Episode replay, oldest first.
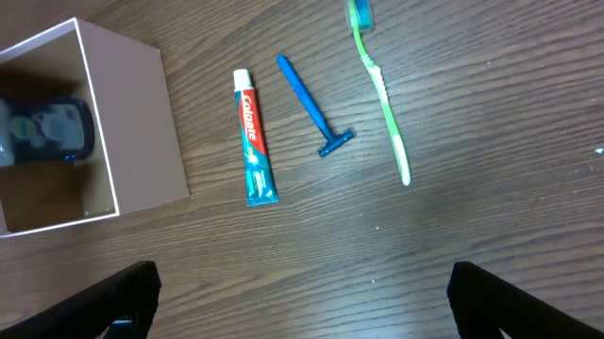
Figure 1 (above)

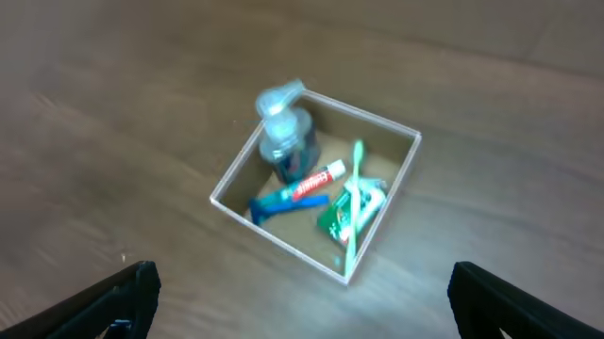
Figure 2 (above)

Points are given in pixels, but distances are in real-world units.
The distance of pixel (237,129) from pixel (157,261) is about 24.6 cm.
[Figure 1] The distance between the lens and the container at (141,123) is 32.3 cm.
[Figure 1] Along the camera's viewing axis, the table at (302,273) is 34.0 cm out.
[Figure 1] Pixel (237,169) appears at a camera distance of 35.5 cm.
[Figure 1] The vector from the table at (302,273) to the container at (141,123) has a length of 23.8 cm.
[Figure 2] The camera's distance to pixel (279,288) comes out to 41.1 cm.
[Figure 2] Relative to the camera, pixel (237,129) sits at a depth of 53.6 cm.
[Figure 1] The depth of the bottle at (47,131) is 35.4 cm.
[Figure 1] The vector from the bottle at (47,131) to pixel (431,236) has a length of 43.9 cm.
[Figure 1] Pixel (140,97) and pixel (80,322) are 31.2 cm apart.
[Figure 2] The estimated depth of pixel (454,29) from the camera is 53.2 cm.
